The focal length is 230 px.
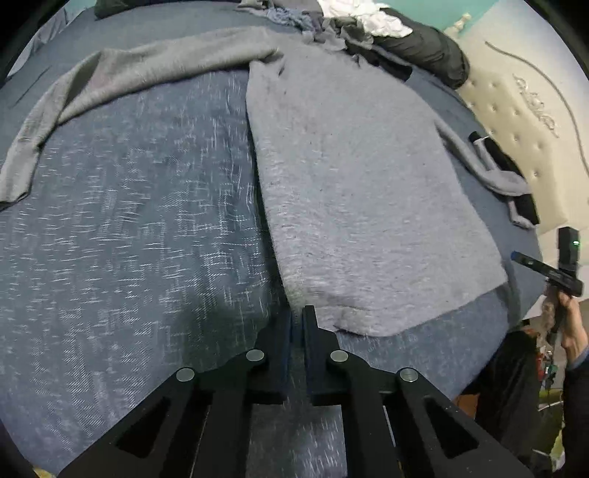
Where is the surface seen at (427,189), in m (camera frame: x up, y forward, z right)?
(0.091, 0.284, 0.194)

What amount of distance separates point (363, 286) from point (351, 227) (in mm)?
56

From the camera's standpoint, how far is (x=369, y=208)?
0.225 metres

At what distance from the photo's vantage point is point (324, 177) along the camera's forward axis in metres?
0.215

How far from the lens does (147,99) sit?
0.177 m

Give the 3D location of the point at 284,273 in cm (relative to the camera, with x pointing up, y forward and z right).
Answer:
(-1.6, 16.0, -0.7)

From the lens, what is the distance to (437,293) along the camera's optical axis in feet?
0.726

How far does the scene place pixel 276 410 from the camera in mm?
136

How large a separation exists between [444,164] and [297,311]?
15.33 inches

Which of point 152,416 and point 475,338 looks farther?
point 475,338

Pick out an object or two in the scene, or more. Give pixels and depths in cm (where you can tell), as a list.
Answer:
- grey knit sweater [353,191]: 22.4 cm
- tufted headboard [515,121]

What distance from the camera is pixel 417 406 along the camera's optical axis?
4.8cm

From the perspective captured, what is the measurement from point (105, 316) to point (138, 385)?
0.054 m

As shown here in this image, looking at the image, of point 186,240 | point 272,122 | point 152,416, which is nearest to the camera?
point 152,416

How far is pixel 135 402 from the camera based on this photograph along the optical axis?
10.1 centimetres

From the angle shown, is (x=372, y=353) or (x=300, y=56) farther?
(x=300, y=56)

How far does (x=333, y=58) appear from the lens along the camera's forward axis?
0.355 meters

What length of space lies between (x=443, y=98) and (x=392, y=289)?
0.989m
